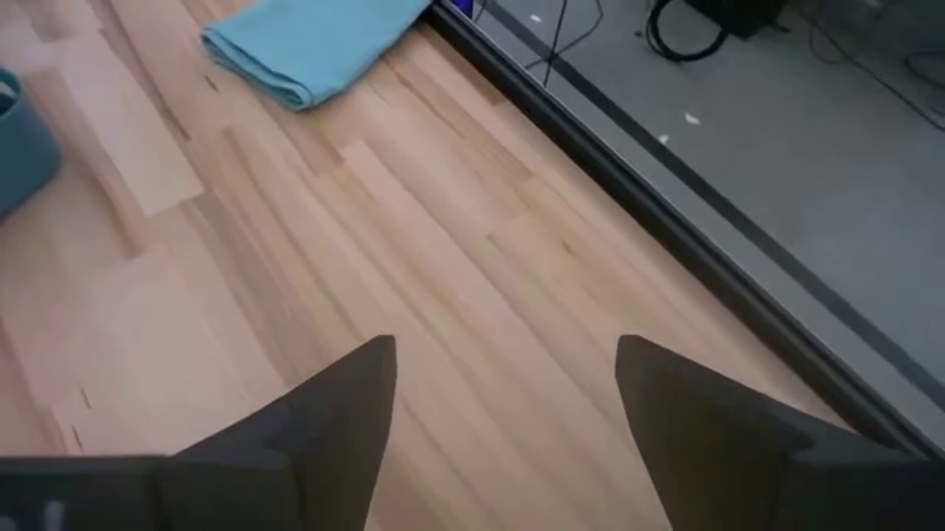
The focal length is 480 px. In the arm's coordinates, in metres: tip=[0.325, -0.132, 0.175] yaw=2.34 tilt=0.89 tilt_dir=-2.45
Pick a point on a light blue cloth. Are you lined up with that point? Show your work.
Light blue cloth: at (309, 43)
Spot straight below the gripper: (455, 468)
Error right in the image ≈ -0.133 m
Error up in the image ≈ 0.332 m
Image right, in the arm's axes = (cos(yaw), sin(yaw)) = (cos(2.34), sin(2.34)) = (-0.696, 0.718)
Image up, in the arm's axes = (-sin(yaw), cos(yaw)) = (-0.718, -0.696)
Move = error right · image right + error up · image up = -0.133 · (-0.696, 0.718) + 0.332 · (-0.718, -0.696) = (-0.146, -0.327) m
New position = tip + move = (0.325, -0.132) + (-0.146, -0.327) = (0.179, -0.459) m
Length of the move = √((-0.146)² + (-0.327)²) = 0.358 m
Lined up (within 0.02 m)? 0.358 ≥ 0.02, so no
